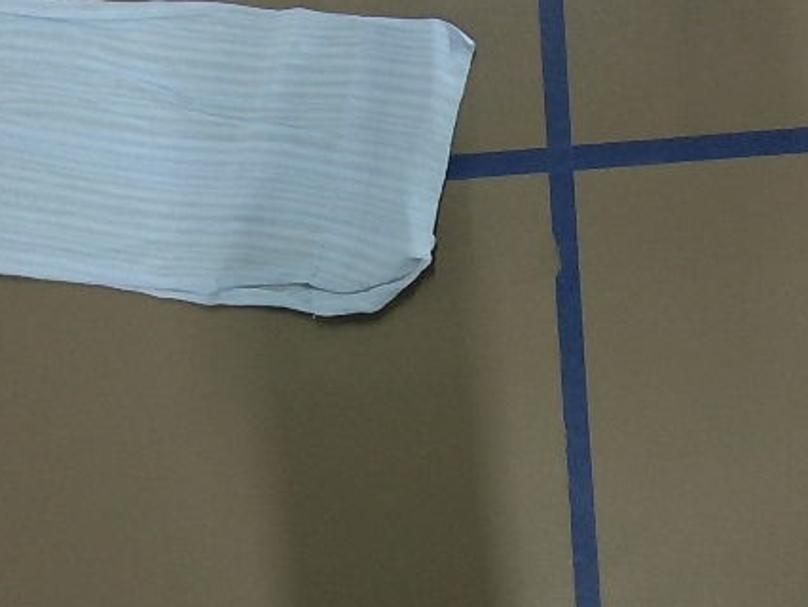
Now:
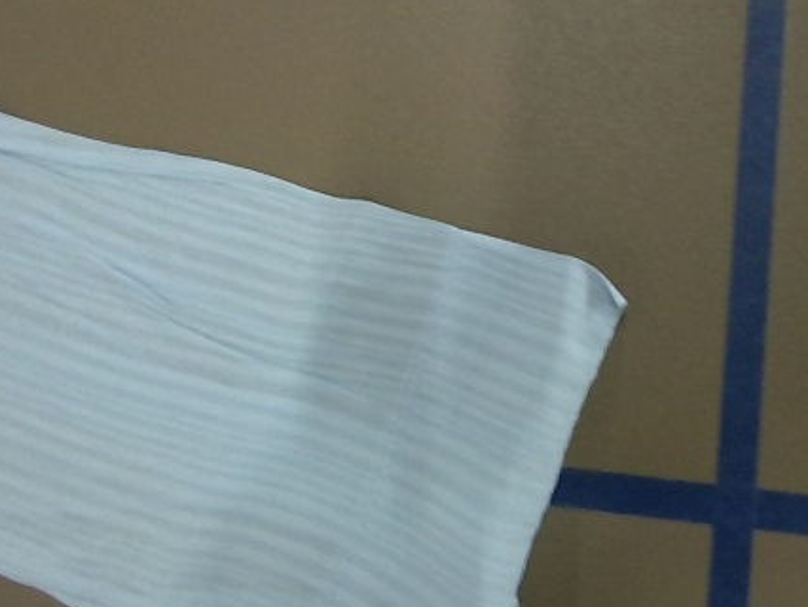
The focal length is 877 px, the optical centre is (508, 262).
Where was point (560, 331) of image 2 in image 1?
[434, 67]
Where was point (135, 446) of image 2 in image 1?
[181, 191]
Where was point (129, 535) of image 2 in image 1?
[188, 245]
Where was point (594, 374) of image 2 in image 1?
[462, 93]
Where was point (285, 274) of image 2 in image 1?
[255, 65]
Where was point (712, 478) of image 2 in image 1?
[544, 144]
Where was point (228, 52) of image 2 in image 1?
out of view
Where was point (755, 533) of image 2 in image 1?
[574, 173]
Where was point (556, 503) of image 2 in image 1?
[450, 177]
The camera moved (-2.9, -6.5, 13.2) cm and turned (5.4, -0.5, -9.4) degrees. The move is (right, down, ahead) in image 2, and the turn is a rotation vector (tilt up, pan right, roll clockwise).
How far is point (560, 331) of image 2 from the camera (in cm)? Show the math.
In image 1: (434, 67)
Lens distortion: small
Corrected for the turn = (434, 67) rotated by (-5.4, 0.5, 9.4) degrees = (468, 143)
Parallax in y = 143 − 331 = -188 px
Pixels from centre = 143 − 262 = -119 px
Depth = (focal length × move down − pixels from centre × move ahead) ÷ parallax = (877 × (-6.5) − (-119) × 13.2) ÷ (-188) = (-5700.5 − (-1570.8)) ÷ (-188) = -4129.7 ÷ (-188) = 22.0 cm
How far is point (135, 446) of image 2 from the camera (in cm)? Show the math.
In image 1: (181, 191)
Lens distortion: small
Corrected for the turn = (181, 191) rotated by (-5.4, 0.5, 9.4) degrees = (201, 222)
Parallax in y = 222 − 446 = -224 px
Pixels from centre = 222 − 262 = -40 px
Depth = (focal length × move down − pixels from centre × move ahead) ÷ parallax = (877 × (-6.5) − (-40) × 13.2) ÷ (-224) = (-5700.5 − (-528)) ÷ (-224) = -5172.5 ÷ (-224) = 23.1 cm
